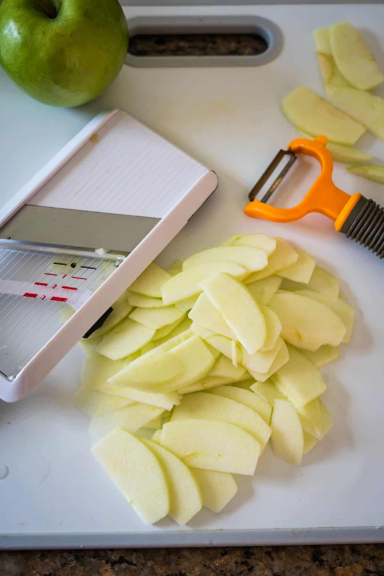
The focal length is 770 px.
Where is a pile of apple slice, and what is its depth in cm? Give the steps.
Pixel: (211, 372)
Endpoints: (117, 485), (310, 257)
Size in the image = √((310 − 117)² + (485 − 257)²) = 299 px
Physical size ≈ 17.6 cm
Depth = focal length × physical size / size in the image = 770 × 17.6 / 299 = 45.3 cm
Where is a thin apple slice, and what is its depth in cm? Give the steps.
Pixel: (212, 446)
Endpoints: (161, 433), (258, 457)
Size in the image = √((258 − 161)² + (457 − 433)²) = 100 px
Physical size ≈ 5.7 cm
Depth = focal length × physical size / size in the image = 770 × 5.7 / 100 = 43.9 cm
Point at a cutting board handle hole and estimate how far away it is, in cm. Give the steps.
Pixel: (201, 41)
Endpoints: (130, 43), (281, 40)
Size in the image = √((281 − 130)² + (43 − 40)²) = 151 px
Physical size ≈ 11.0 cm
Depth = focal length × physical size / size in the image = 770 × 11.0 / 151 = 56.1 cm
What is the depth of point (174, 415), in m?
0.452
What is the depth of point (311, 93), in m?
0.528
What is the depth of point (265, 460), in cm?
44.9
